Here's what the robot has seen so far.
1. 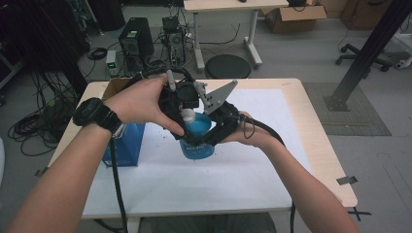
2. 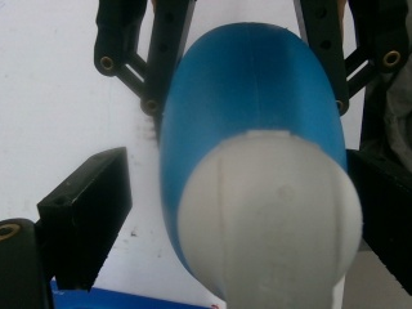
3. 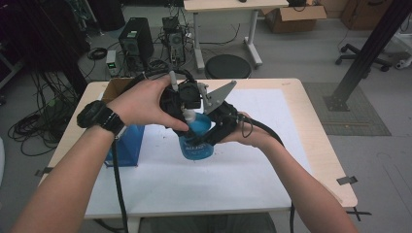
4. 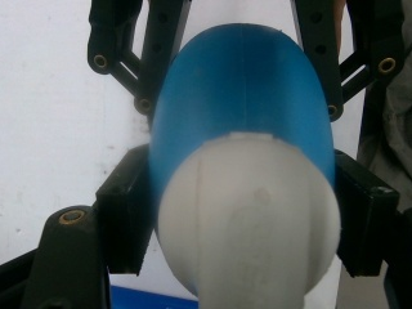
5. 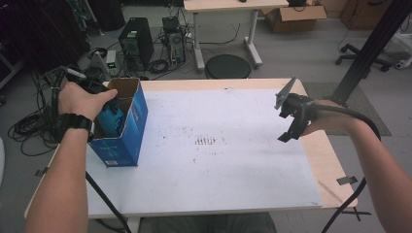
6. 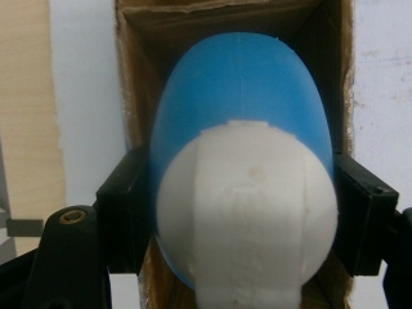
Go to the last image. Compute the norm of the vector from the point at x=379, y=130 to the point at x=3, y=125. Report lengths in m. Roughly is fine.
approx. 0.41 m

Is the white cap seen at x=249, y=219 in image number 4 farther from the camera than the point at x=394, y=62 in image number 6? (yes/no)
no

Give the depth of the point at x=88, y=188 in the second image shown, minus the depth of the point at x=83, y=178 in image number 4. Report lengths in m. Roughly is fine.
-0.26 m

